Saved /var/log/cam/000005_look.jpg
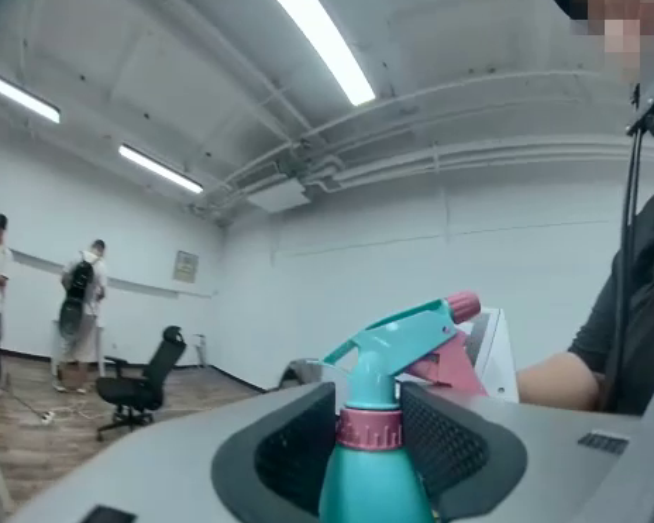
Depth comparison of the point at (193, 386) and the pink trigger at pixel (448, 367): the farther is the point at (193, 386).
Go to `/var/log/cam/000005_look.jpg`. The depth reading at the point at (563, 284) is four feet.
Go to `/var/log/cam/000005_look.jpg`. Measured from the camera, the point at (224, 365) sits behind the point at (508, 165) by seven feet.
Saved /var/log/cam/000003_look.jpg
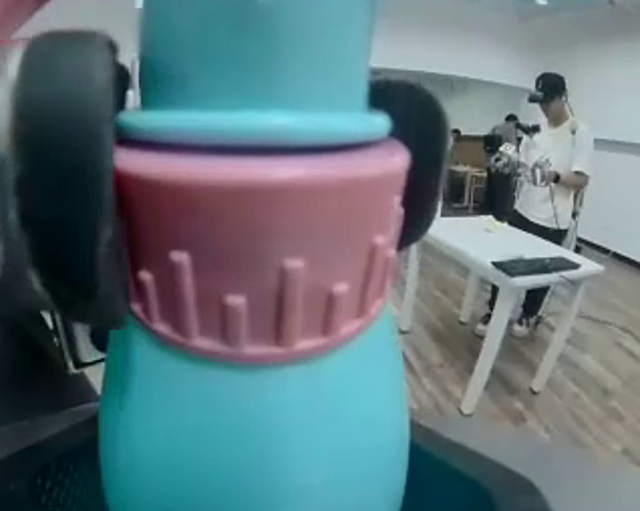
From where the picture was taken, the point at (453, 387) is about six feet away.
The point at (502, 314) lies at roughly four feet from the camera.
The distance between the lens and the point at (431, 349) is seven feet.
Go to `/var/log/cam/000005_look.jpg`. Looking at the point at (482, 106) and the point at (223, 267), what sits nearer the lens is the point at (482, 106).
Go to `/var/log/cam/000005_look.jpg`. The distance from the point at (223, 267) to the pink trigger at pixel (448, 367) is eighteen feet.
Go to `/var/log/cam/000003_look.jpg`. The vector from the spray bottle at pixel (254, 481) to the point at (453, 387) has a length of seven feet.
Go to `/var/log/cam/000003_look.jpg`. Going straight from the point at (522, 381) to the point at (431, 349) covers two feet.
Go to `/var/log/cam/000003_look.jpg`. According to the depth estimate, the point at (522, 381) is six feet from the camera.
